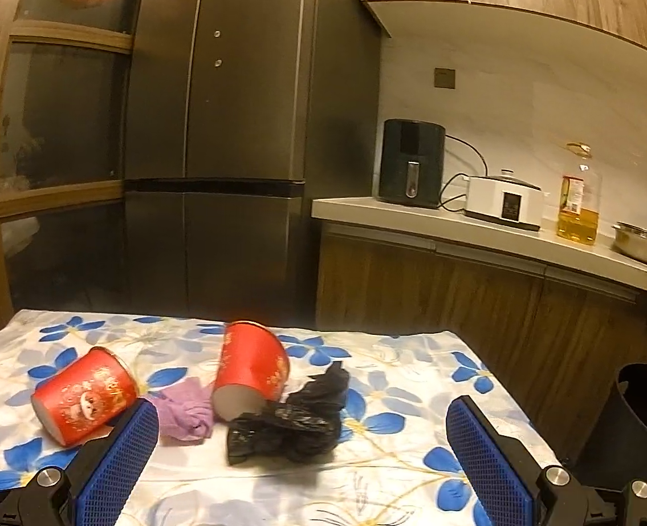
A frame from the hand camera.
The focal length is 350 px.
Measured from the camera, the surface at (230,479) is 221 mm away.
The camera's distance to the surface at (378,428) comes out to 298 mm.
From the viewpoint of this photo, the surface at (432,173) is 1149 mm away.
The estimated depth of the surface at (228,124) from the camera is 880 mm.
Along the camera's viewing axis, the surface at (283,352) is 342 mm out.
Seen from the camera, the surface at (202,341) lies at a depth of 430 mm.
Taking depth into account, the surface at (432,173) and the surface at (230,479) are 1133 mm apart.
